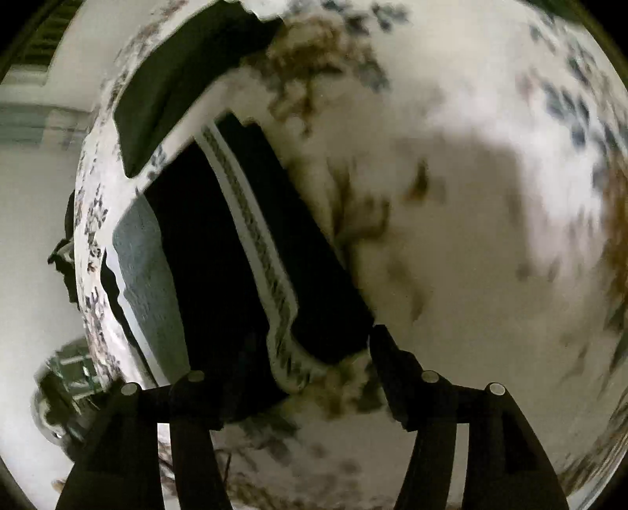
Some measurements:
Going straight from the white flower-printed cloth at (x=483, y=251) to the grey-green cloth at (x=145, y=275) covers 22.9 cm.
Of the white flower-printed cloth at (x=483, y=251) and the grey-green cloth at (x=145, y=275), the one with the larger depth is the grey-green cloth.
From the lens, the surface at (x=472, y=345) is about 10.7 cm away.
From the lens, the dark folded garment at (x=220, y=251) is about 14.0 cm away.
